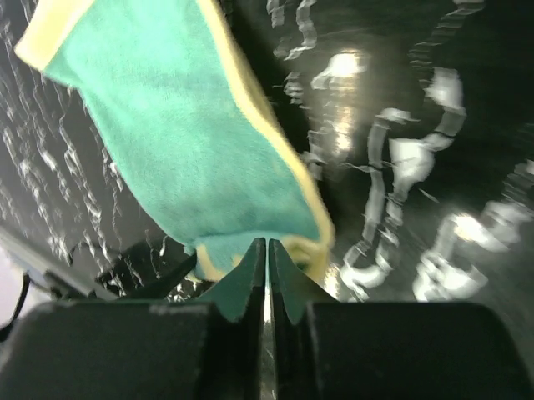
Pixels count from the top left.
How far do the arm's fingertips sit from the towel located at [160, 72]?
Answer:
4.4 inches
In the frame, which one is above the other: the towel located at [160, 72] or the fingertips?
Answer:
the towel located at [160, 72]
